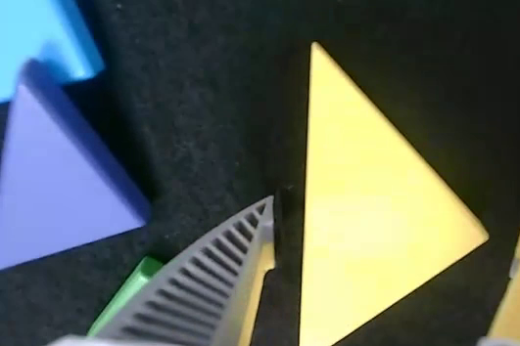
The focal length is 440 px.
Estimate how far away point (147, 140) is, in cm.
11.3
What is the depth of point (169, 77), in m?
0.106
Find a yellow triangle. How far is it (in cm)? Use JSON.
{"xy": [386, 243], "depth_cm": 12.1}
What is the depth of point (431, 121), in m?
0.110
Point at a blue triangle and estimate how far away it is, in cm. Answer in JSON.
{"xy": [69, 196], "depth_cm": 10.9}
